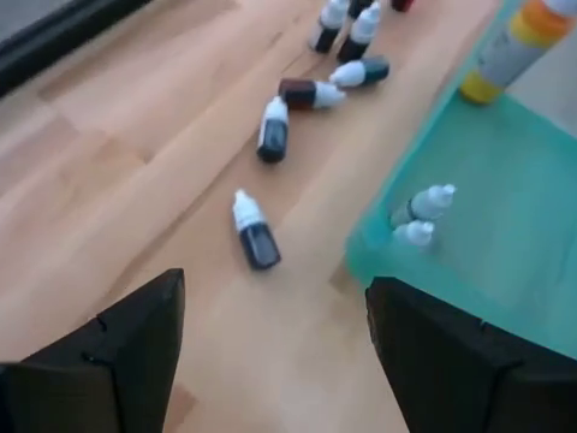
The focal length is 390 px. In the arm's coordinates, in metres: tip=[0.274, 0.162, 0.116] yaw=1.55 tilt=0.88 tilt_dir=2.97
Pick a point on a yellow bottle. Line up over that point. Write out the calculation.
Yellow bottle: pixel (542, 23)
Going straight down, the gripper lands at: (228, 359)
Error right in the picture ≈ 0.195 m
Error up in the picture ≈ 0.202 m
Picture right, in the arm's axes = (cos(yaw), sin(yaw)) = (cos(1.55), sin(1.55)) = (0.021, 1.000)
Picture up, in the arm's axes = (-sin(yaw), cos(yaw)) = (-1.000, 0.021)
Move = error right × picture right + error up × picture up = 0.195 × (0.021, 1.000) + 0.202 × (-1.000, 0.021) = (-0.198, 0.199) m
Goal = tip + move = (0.274, 0.162) + (-0.198, 0.199) = (0.076, 0.361) m
Length of the move = √((-0.198)² + 0.199²) = 0.281 m
Lined up to begin with (within 0.02 m)? 0.281 ≥ 0.02, so no
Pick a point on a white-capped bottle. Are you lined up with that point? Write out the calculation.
White-capped bottle: pixel (424, 208)
Going straight down, the gripper lands at: (228, 359)
Error right in the picture ≈ 0.109 m
Error up in the picture ≈ 0.080 m
Picture right, in the arm's axes = (cos(yaw), sin(yaw)) = (cos(1.55), sin(1.55)) = (0.021, 1.000)
Picture up, in the arm's axes = (-sin(yaw), cos(yaw)) = (-1.000, 0.021)
Move = error right × picture right + error up × picture up = 0.109 × (0.021, 1.000) + 0.080 × (-1.000, 0.021) = (-0.078, 0.111) m
Goal = tip + move = (0.274, 0.162) + (-0.078, 0.111) = (0.196, 0.273) m
Length of the move = √((-0.078)² + 0.111²) = 0.136 m
Lined up (within 0.02 m)? 0.136 ≥ 0.02, so no
